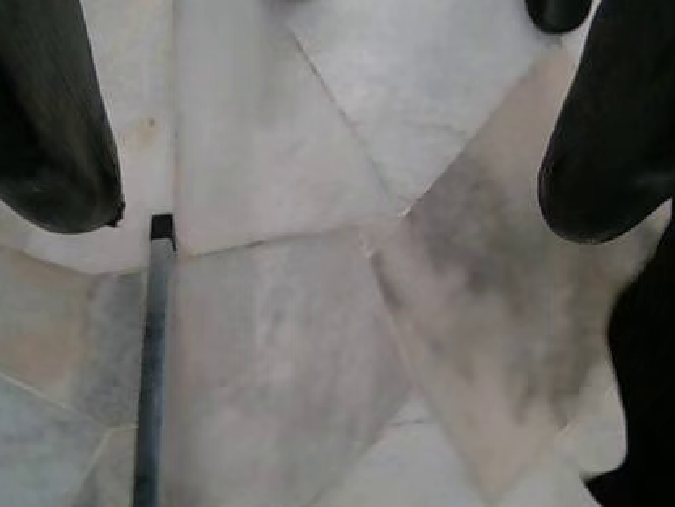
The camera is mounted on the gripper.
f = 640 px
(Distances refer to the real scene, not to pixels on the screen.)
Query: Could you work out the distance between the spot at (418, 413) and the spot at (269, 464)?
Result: 0.174 metres
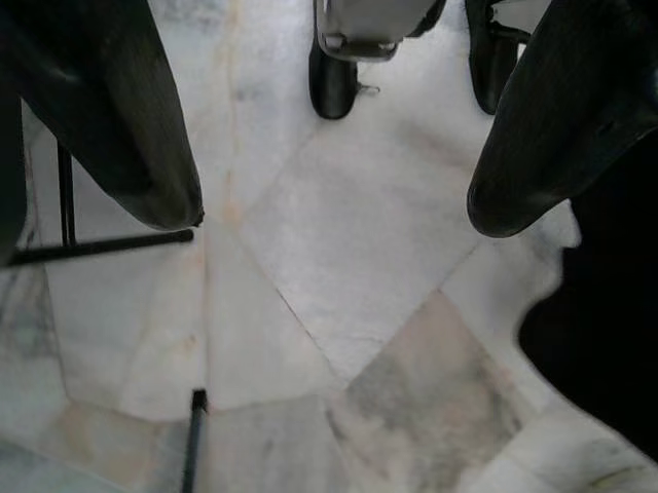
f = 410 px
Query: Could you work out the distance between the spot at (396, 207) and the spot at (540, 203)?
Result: 0.569 metres
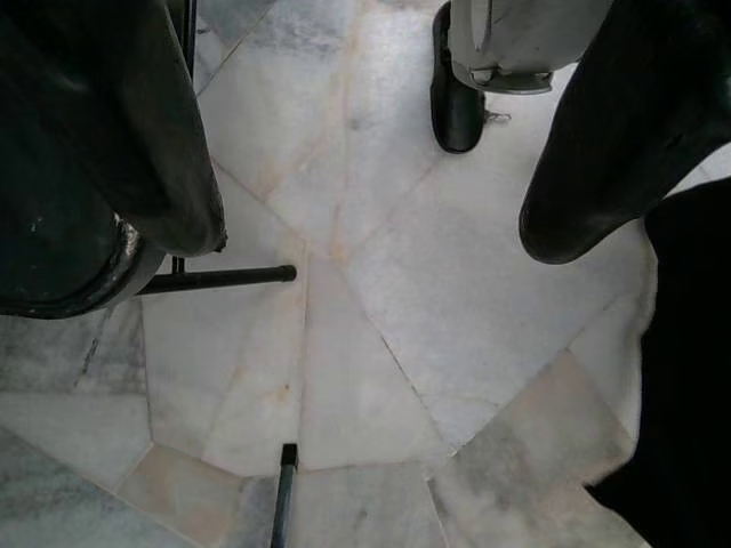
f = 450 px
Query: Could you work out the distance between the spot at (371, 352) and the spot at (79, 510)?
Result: 0.534 metres
